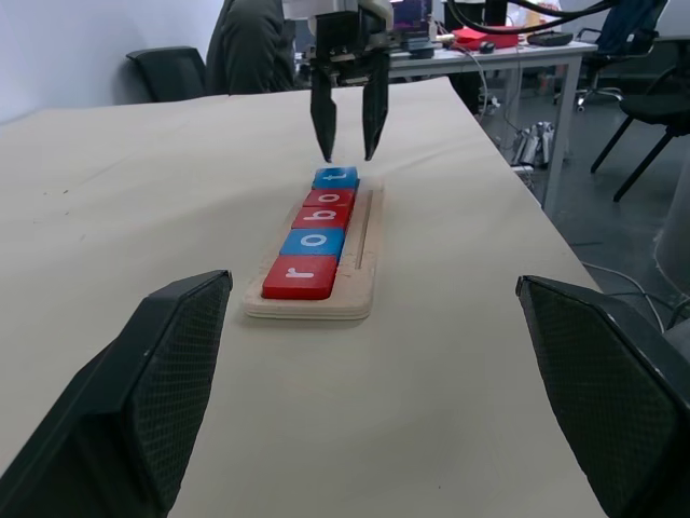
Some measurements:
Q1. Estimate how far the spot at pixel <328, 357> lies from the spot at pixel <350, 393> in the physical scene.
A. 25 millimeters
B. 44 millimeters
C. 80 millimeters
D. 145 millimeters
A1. A.

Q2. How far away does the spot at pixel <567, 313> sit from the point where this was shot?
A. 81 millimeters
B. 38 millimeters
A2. A.

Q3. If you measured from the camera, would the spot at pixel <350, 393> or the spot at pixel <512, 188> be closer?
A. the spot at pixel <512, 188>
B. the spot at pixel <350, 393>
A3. B.

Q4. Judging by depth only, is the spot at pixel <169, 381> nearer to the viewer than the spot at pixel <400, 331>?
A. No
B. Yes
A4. B.

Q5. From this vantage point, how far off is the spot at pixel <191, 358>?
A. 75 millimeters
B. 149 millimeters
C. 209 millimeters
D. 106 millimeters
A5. A.

